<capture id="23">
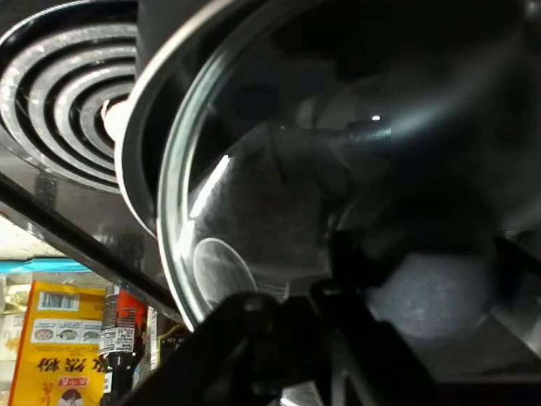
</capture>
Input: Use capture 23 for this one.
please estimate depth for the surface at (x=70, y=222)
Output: I'd say 414 millimeters.
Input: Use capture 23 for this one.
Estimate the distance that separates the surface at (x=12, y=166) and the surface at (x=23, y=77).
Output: 100 millimeters or so.
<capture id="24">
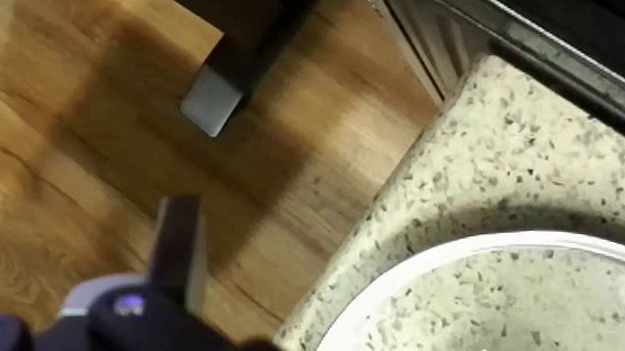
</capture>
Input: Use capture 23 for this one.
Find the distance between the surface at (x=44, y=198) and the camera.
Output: Approximately 380 millimeters.
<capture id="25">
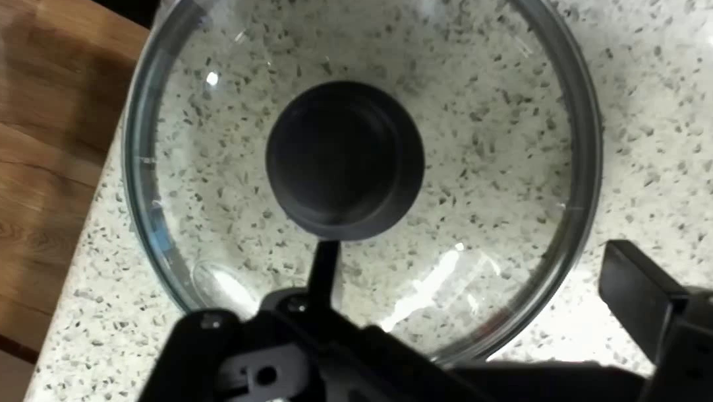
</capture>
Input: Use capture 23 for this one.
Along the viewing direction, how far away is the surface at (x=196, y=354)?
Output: 102 millimeters, roughly.
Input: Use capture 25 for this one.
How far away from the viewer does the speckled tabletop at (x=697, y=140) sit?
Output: About 185 millimeters from the camera.
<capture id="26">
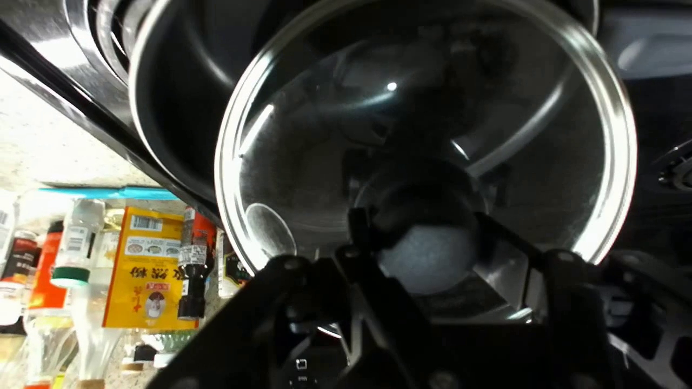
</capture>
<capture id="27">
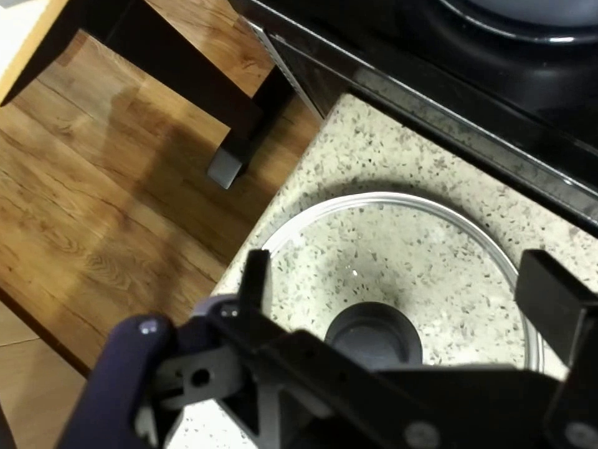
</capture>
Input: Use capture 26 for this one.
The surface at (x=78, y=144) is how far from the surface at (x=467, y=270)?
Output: approx 446 millimeters
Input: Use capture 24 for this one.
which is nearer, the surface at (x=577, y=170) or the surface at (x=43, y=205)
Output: The surface at (x=577, y=170) is nearer.
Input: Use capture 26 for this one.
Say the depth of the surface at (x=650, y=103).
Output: About 343 millimeters from the camera.
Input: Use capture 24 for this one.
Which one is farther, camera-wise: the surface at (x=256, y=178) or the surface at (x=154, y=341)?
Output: the surface at (x=256, y=178)
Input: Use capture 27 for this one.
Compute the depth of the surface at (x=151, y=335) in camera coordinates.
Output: Depth: 105 millimeters.
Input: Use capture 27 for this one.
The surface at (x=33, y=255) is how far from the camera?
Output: Close to 1421 millimeters.
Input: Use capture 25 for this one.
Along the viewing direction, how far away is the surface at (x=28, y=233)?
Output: About 1200 millimeters.
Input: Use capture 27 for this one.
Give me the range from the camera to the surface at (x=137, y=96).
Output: Looks like 1365 millimeters.
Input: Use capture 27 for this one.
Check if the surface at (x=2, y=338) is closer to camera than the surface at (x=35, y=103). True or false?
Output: True
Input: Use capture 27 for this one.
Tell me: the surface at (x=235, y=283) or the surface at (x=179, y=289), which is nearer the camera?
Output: The closer one is the surface at (x=235, y=283).
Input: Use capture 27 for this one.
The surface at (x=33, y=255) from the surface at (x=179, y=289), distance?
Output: I'd say 503 millimeters.
